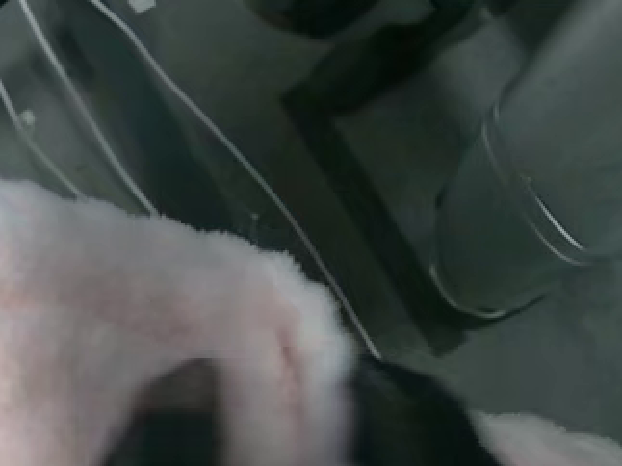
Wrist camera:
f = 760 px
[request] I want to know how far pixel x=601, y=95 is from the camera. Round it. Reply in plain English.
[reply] 27 cm or so.
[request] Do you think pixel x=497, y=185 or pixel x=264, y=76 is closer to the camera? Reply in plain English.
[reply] Pixel x=497, y=185, it seems.
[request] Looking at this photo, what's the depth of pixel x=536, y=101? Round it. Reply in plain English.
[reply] About 30 cm.
